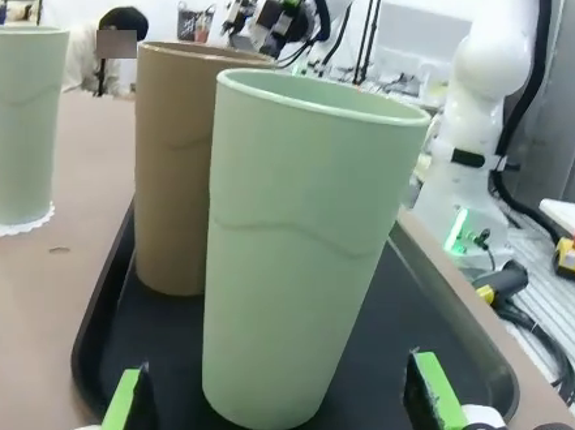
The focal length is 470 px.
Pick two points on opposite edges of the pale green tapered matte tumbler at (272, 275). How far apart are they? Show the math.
Actual size ≈ 16.3 cm
Opposite edges: (230, 420), (329, 82)
Apparent size = √((329 − 230)² + (420 − 82)²) = 352 px
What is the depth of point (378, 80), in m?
2.228
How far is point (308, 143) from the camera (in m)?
0.142
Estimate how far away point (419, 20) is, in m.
2.034
